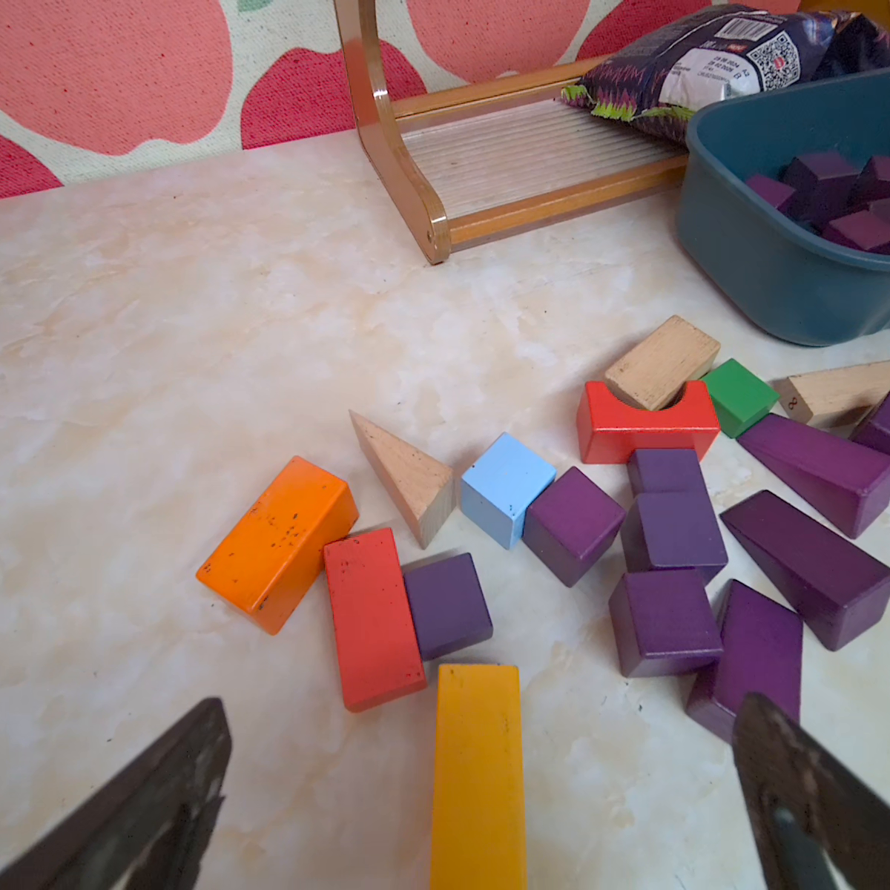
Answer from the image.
Q1. If I flick the bin at pixel column 813, row 291 sideways toward whichever left-or-right border of the image is farthest, does it go right or left?
A1. Left.

Q2. If the bin at pixel column 813, row 291 were pushed to the left in the image, would it end up nearer the photo's centre?
A2. Yes.

